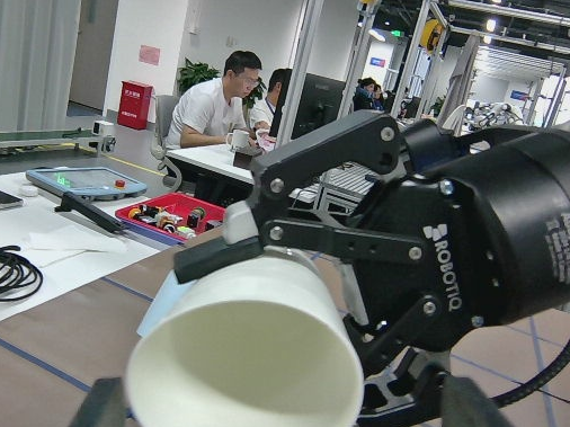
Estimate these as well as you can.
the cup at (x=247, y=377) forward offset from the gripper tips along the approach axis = 3.5 centimetres
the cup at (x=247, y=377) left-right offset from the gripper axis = Left 1.3 centimetres
